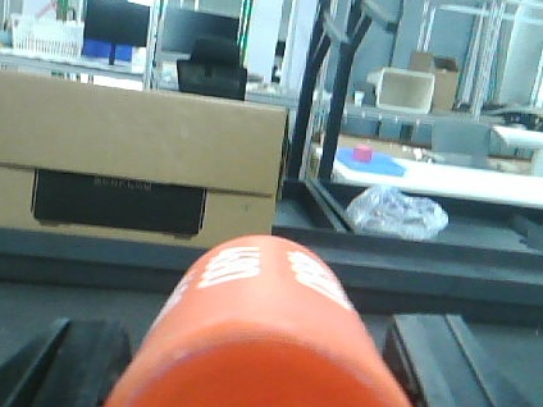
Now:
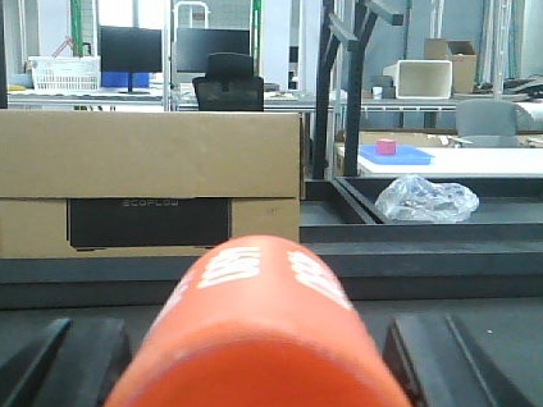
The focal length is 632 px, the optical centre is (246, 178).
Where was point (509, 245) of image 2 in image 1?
[475, 268]
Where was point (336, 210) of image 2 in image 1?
[306, 212]
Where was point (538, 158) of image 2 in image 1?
[509, 183]
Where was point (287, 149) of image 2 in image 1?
[270, 146]
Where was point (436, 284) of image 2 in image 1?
[401, 300]
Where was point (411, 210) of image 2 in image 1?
[380, 221]
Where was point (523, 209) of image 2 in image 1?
[489, 232]
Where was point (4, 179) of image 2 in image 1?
out of view
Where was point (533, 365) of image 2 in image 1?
hidden
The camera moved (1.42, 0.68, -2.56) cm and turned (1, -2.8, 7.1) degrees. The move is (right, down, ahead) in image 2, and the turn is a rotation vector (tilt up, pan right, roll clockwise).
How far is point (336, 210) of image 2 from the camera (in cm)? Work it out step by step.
In image 1: (306, 212)
Lens distortion: small
Corrected for the turn = (306, 212) rotated by (-1, 2.8, -7.1) degrees = (342, 214)
Shift in x = 342 - 336 = 6 px, too small to triangulate
Estimated depth ~ 167.5 cm
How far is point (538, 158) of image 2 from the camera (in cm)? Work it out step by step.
In image 1: (509, 183)
Lens distortion: small
Corrected for the turn = (509, 183) rotated by (-1, 2.8, -7.1) degrees = (545, 159)
Shift in x = 545 - 538 = 7 px, too small to triangulate
Estimated depth ~ 229.0 cm
